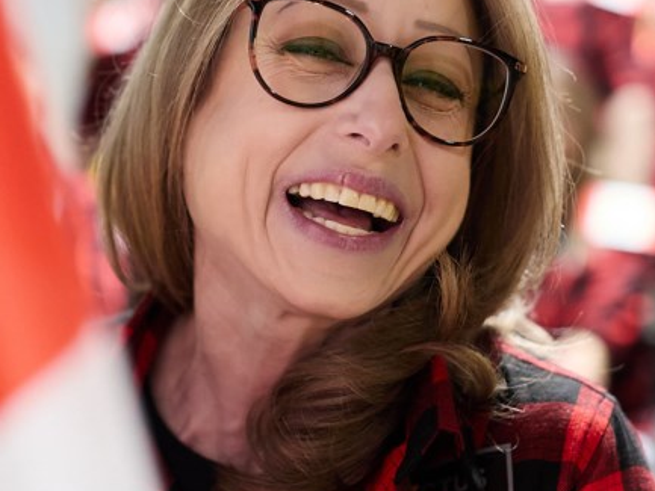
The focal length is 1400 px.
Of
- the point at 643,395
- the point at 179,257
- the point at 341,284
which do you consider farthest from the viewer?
the point at 643,395

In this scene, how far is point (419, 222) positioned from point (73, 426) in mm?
541

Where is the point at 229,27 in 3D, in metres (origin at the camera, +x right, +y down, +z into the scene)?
(-0.09, -0.20, 1.30)

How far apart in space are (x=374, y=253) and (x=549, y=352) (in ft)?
1.13

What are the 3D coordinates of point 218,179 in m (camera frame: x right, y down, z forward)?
(-0.10, -0.06, 1.28)

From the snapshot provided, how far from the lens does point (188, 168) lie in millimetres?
1335

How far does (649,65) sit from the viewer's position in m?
4.00

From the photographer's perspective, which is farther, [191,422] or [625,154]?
[625,154]

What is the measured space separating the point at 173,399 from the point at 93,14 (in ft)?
8.66

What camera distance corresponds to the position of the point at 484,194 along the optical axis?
1401 mm

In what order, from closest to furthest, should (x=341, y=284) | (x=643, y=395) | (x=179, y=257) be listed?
(x=341, y=284)
(x=179, y=257)
(x=643, y=395)

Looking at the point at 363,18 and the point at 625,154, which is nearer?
the point at 363,18

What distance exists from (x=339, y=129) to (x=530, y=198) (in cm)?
26

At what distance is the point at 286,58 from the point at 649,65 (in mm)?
2930

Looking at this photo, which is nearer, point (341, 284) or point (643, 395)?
point (341, 284)

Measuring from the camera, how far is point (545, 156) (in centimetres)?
138

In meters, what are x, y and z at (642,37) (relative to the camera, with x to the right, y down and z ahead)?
(0.89, -0.59, 3.94)

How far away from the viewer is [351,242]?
48.6 inches

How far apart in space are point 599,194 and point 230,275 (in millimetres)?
1631

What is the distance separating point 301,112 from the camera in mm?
1233

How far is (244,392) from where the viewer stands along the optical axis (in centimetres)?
136

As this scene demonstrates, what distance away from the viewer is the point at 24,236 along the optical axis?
0.81 metres

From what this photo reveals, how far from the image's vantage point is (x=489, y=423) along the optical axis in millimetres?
1299
